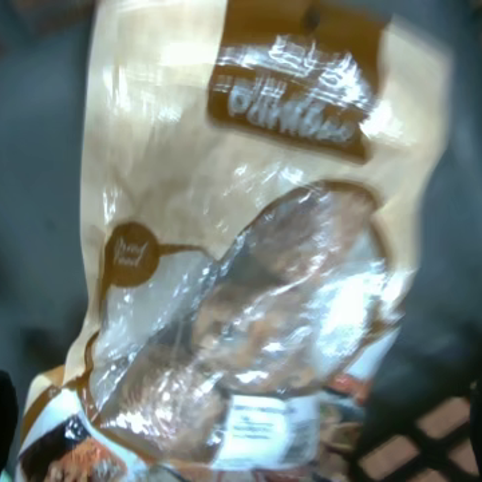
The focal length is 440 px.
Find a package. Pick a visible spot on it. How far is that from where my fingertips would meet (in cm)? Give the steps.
Where the fingertips would meet: at (231, 396), depth ≈ 9.5 cm
Package: at (263, 151), depth ≈ 16.4 cm
Forward = object depth - fingertip depth = 16.4 - 9.5 = 6.9 cm
Right of the fingertips ≈ 1.1 cm
Down from the fingertips ≈ -6.8 cm
Total distance = sqrt(forward^2 + right^2 + down^2) = sqrt(6.9^2 + 1.1^2 + (-6.8)^2) = 9.7 cm
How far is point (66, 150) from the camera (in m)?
0.175
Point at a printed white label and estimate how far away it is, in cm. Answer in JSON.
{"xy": [271, 435], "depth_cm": 18.7}
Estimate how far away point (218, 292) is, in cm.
16.9
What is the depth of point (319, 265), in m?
0.177
